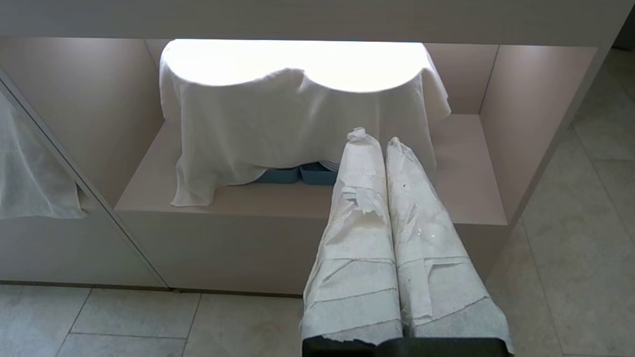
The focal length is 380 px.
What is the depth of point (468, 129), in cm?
95.2
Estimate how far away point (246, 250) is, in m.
0.895
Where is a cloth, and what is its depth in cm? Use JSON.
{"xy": [265, 99], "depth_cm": 69.0}
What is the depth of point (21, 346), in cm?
100.8
